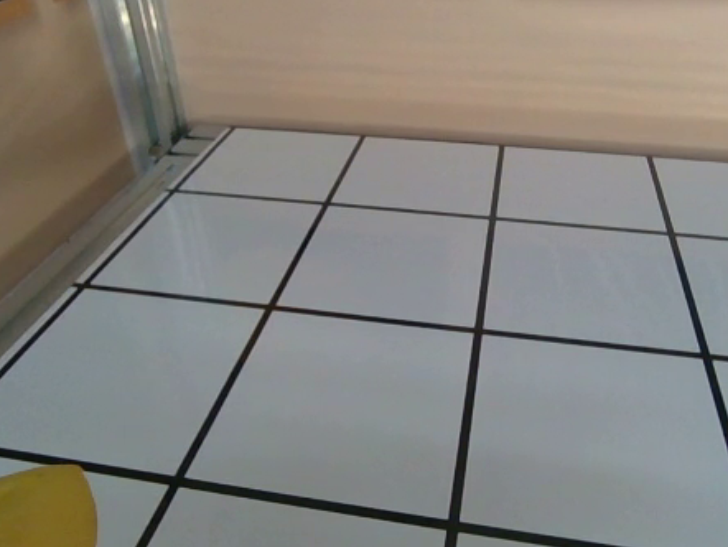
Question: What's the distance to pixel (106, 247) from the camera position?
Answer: About 0.372 m.

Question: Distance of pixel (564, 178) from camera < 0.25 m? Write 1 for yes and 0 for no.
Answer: 0

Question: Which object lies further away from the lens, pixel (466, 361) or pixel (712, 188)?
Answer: Pixel (712, 188).

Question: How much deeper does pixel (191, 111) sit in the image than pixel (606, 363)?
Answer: About 0.260 m.

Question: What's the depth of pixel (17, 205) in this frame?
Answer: About 0.412 m.

